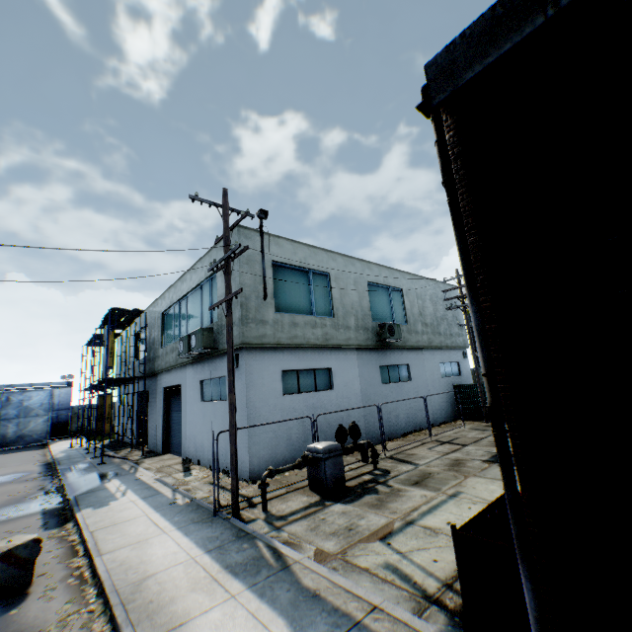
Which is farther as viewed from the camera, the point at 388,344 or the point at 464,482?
the point at 388,344

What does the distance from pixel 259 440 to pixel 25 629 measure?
720 cm

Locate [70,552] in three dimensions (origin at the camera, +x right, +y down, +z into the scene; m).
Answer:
(-5.98, 5.76, 7.70)

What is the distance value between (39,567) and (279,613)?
632 centimetres

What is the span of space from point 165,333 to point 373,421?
14.1m

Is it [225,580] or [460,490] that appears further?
[460,490]

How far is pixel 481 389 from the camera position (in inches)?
775

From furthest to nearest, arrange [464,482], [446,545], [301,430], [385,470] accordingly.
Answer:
[301,430] → [385,470] → [464,482] → [446,545]

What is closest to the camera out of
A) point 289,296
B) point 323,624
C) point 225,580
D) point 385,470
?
point 323,624

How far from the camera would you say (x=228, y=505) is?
887 cm

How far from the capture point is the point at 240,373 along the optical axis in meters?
12.3

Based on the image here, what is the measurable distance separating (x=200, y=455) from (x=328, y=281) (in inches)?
404

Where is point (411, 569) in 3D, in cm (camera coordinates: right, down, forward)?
(164, 435, 543)

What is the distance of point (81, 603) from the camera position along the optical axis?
565 centimetres

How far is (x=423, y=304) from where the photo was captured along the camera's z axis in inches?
849

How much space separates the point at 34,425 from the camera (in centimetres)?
3316

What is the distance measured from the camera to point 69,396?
35.5m

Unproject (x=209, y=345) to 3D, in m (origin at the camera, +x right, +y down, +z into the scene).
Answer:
(-4.52, 1.24, 13.45)

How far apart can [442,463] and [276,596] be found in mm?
8477

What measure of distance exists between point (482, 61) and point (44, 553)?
1291 cm

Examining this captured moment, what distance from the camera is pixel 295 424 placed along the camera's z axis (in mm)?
13031

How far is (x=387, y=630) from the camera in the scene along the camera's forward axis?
4.16 meters

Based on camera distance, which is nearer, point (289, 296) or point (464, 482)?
point (464, 482)
